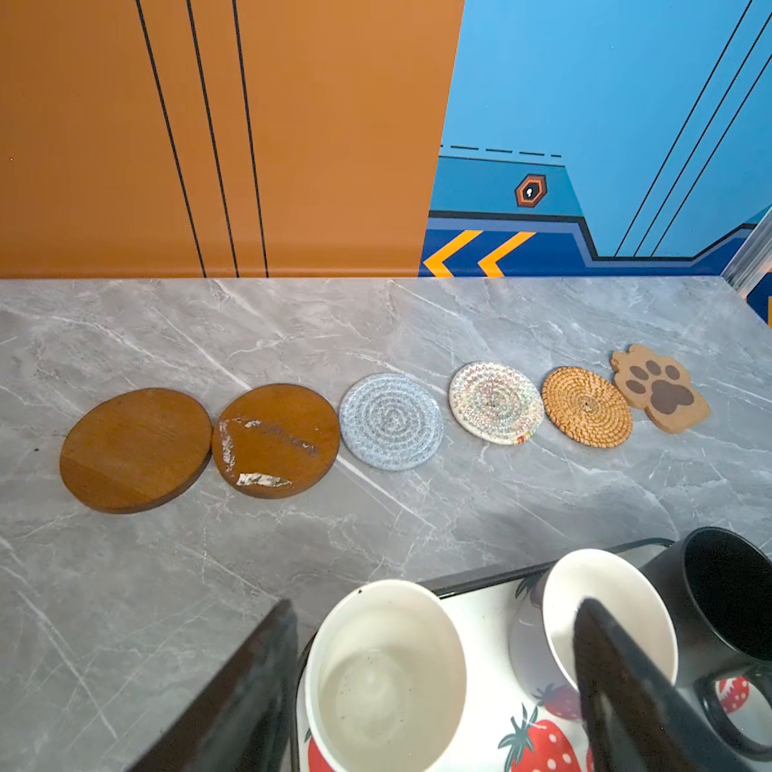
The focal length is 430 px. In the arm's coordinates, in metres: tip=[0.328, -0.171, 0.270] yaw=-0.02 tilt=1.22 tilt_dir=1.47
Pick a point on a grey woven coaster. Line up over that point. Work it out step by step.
Grey woven coaster: pixel (391, 419)
Spot straight below the gripper: (354, 744)
Gap right in the image ≈ 0.009 m
Gap up in the image ≈ 0.238 m
Image right, in the arm's axes = (cos(yaw), sin(yaw)) = (cos(-0.02), sin(-0.02)) = (1.000, -0.020)
Image up, in the arm's axes = (-sin(yaw), cos(yaw)) = (0.020, 1.000)
Move = gap right · image right + gap up · image up = 0.009 · (1.000, -0.020) + 0.238 · (0.020, 1.000) = (0.014, 0.238) m
New position = tip + move = (0.328, -0.171) + (0.014, 0.238) = (0.342, 0.067) m
Distance to move = √(0.014² + 0.238²) = 0.238 m
Already lined up (within 0.02 m)? 0.238 ≥ 0.02, so no
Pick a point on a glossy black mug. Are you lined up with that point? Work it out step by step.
Glossy black mug: pixel (726, 593)
Spot straight below the gripper: (354, 744)
Gap right in the image ≈ 0.269 m
Gap up in the image ≈ 0.081 m
Image right, in the arm's axes = (cos(yaw), sin(yaw)) = (cos(-0.02), sin(-0.02)) = (1.000, -0.020)
Image up, in the arm's axes = (-sin(yaw), cos(yaw)) = (0.020, 1.000)
Move = gap right · image right + gap up · image up = 0.269 · (1.000, -0.020) + 0.081 · (0.020, 1.000) = (0.271, 0.076) m
New position = tip + move = (0.328, -0.171) + (0.271, 0.076) = (0.599, -0.095) m
Distance to move = √(0.271² + 0.076²) = 0.281 m
Lined up (within 0.02 m)? 0.281 ≥ 0.02, so no
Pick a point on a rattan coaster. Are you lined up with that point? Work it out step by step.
Rattan coaster: pixel (588, 408)
Spot straight below the gripper: (354, 744)
Gap right in the image ≈ 0.231 m
Gap up in the image ≈ 0.282 m
Image right, in the arm's axes = (cos(yaw), sin(yaw)) = (cos(-0.02), sin(-0.02)) = (1.000, -0.020)
Image up, in the arm's axes = (-sin(yaw), cos(yaw)) = (0.020, 1.000)
Move = gap right · image right + gap up · image up = 0.231 · (1.000, -0.020) + 0.282 · (0.020, 1.000) = (0.237, 0.277) m
New position = tip + move = (0.328, -0.171) + (0.237, 0.277) = (0.565, 0.106) m
Distance to move = √(0.237² + 0.277²) = 0.365 m
Lined up (within 0.02 m)? 0.365 ≥ 0.02, so no
